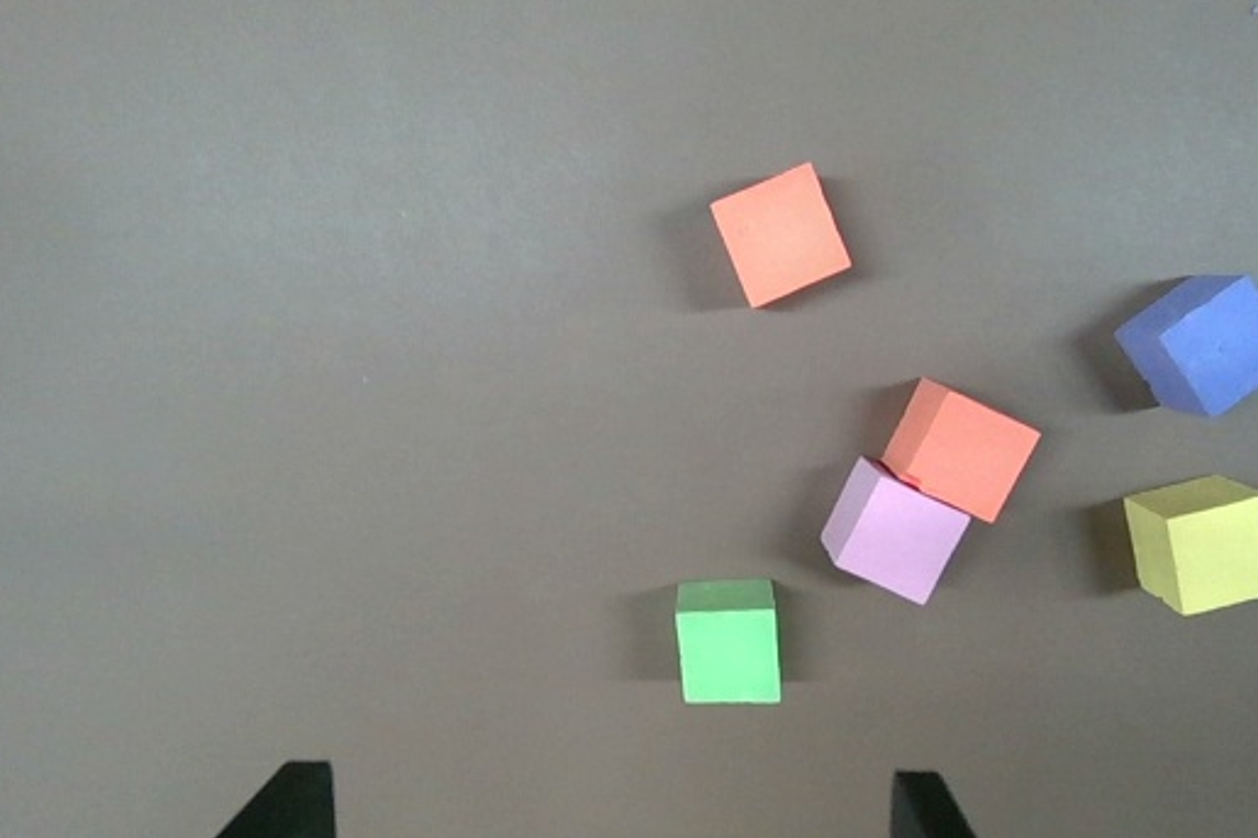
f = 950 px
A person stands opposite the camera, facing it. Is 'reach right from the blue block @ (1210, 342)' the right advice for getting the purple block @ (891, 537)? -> yes
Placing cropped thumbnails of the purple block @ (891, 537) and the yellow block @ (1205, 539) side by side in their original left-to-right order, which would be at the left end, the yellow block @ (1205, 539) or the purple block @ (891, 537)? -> the purple block
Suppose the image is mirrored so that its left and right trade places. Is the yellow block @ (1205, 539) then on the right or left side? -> left
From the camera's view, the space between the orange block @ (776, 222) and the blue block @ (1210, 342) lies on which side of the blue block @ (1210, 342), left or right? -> left
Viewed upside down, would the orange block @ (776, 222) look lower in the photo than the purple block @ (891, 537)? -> yes
